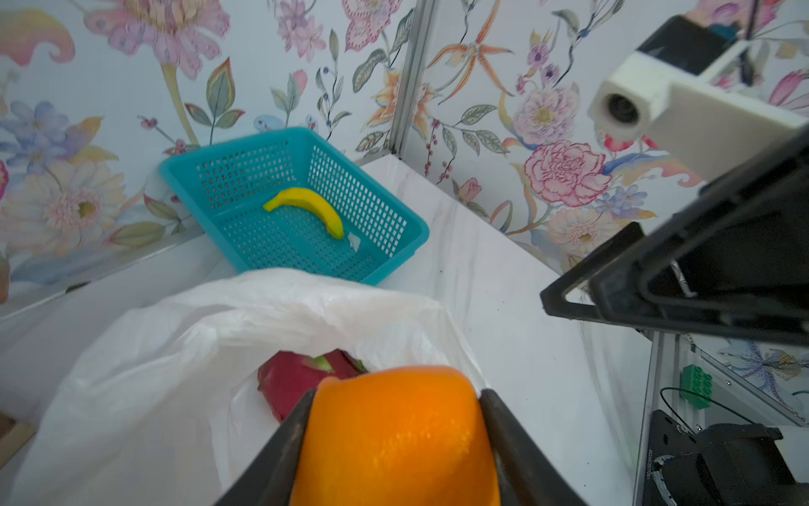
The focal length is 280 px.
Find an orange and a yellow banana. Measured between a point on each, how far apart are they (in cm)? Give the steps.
Orange: pixel (397, 447), depth: about 7.3 cm
Yellow banana: pixel (299, 197), depth: about 54.4 cm
Gap in the image plane: about 23.6 cm
Depth gap = 54.4 - 7.3 = 47.1 cm
Total distance = sqrt(gap in the image plane^2 + depth gap^2) = sqrt(23.6^2 + 47.1^2) = 52.7 cm
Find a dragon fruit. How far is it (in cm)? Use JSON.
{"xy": [293, 373], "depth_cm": 29.9}
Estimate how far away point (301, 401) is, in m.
0.086
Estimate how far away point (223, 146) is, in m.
0.472
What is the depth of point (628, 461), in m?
0.399
